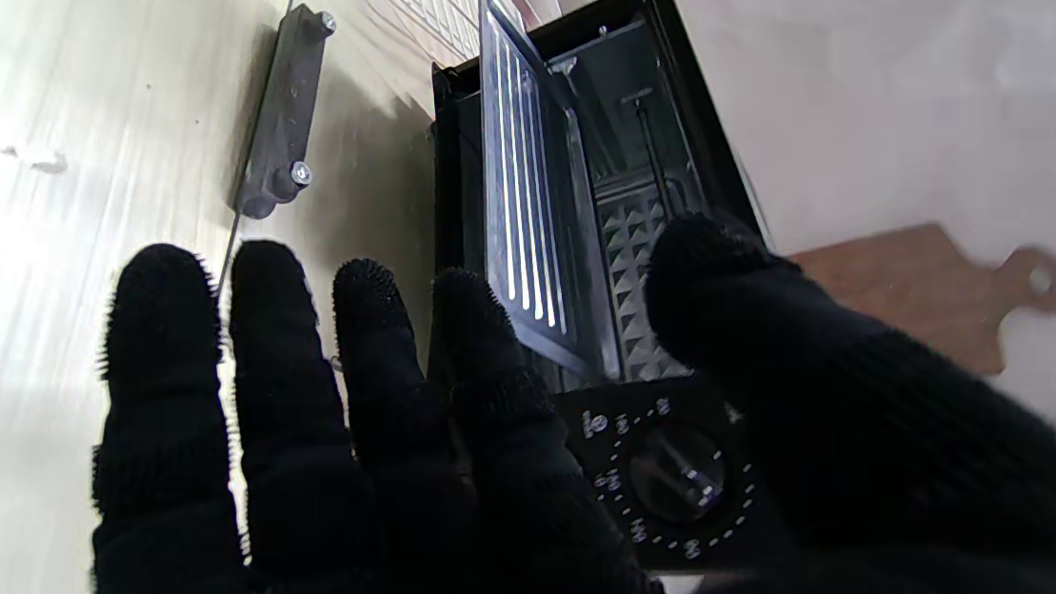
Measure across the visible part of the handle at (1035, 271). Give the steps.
Physical size ≈ 5.9 cm
Endpoints: (1035, 246), (1035, 309)
Size in pixels = 309 − 246 = 63 px
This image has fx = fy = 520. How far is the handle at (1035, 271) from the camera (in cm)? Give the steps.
Depth = focal length × physical size / size in pixels = 520 × 5.9 / 63 = 48.7 cm
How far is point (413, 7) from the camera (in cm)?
43.5
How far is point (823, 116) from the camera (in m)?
0.587
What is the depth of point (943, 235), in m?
0.497
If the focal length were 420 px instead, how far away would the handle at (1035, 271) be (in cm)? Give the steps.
Depth = focal length × physical size / size in pixels = 420 × 5.9 / 63 = 39.3 cm
